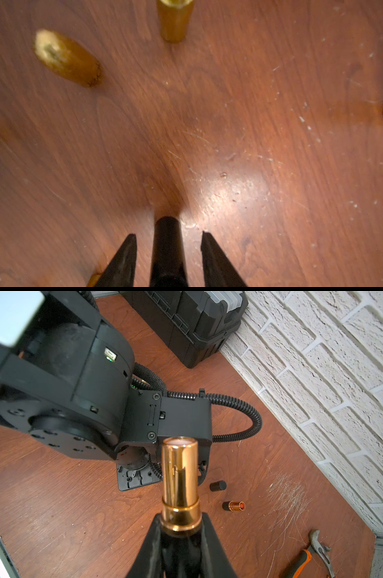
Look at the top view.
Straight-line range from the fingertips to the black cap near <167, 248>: 0.006 metres.
